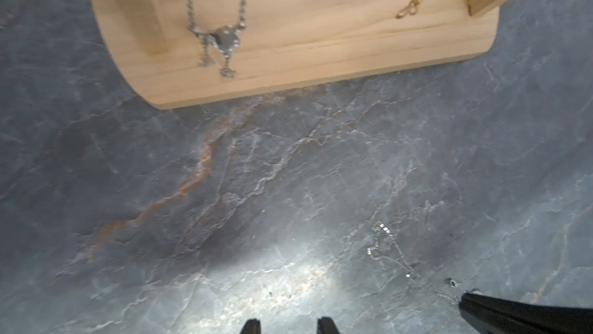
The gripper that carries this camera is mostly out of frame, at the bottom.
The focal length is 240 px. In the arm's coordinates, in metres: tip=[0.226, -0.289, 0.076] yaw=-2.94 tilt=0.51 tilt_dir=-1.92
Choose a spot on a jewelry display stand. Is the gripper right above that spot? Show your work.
Jewelry display stand: pixel (323, 31)
Where the gripper would land: (257, 275)
Error right in the picture ≈ 0.038 m
Error up in the picture ≈ 0.138 m
Picture right, in the arm's axes = (cos(yaw), sin(yaw)) = (cos(-2.94), sin(-2.94)) = (-0.980, -0.200)
Picture up, in the arm's axes = (-sin(yaw), cos(yaw)) = (0.200, -0.980)
Move = error right * picture right + error up * picture up = 0.038 * (-0.980, -0.200) + 0.138 * (0.200, -0.980) = (-0.010, -0.143) m
Target = tip + move = (0.226, -0.289) + (-0.010, -0.143) = (0.216, -0.432) m
Length of the move = sqrt((-0.010)^2 + (-0.143)^2) = 0.143 m
Lined up (within 0.02 m)? 0.143 >= 0.02, so no
